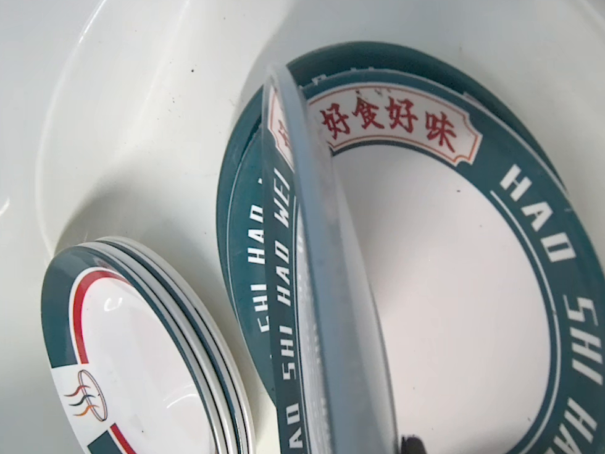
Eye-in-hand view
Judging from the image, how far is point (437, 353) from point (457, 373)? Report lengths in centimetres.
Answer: 1.0 centimetres
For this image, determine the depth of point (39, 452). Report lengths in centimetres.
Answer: 37.2 centimetres
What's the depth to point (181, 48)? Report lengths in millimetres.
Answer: 234 millimetres
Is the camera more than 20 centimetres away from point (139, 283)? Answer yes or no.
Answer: Yes
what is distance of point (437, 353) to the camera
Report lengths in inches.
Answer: 6.2 inches
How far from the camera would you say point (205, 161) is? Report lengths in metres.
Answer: 0.251 metres
